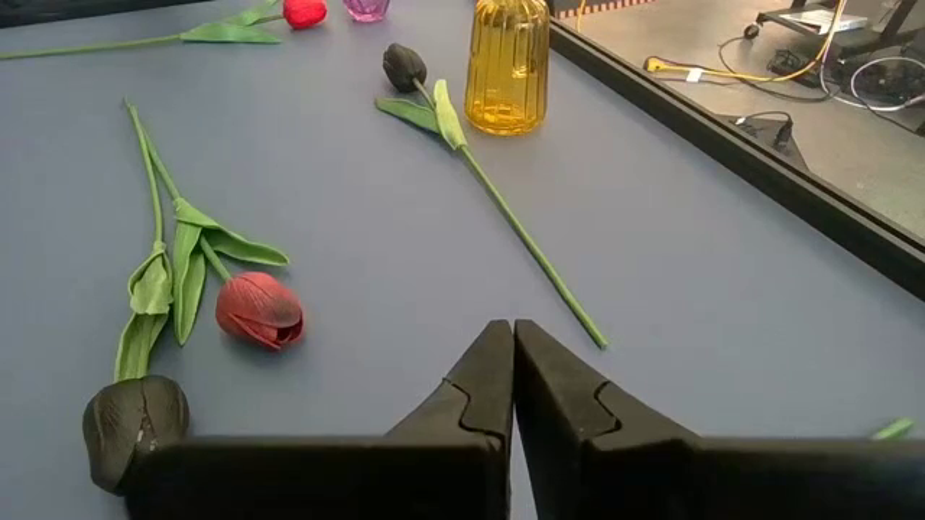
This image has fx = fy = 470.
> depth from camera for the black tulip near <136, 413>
About 185 mm from the camera.
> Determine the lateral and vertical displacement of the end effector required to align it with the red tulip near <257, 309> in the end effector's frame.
To center the red tulip near <257, 309> on the tool axis, the gripper moves 113 mm to the left and 45 mm down.
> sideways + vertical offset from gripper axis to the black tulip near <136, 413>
The gripper should go 145 mm to the left and 66 mm down.
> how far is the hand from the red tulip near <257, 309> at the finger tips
161 mm.
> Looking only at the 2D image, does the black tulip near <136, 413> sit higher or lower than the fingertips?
The black tulip near <136, 413> is lower in the 2D image.
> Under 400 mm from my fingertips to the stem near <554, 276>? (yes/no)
yes
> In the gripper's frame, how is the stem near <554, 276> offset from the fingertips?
The TCP reaches the stem near <554, 276> after a tool-frame translation of 37 mm to the right, 46 mm down and 152 mm forward.
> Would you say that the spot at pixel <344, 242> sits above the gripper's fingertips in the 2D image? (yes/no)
Yes.
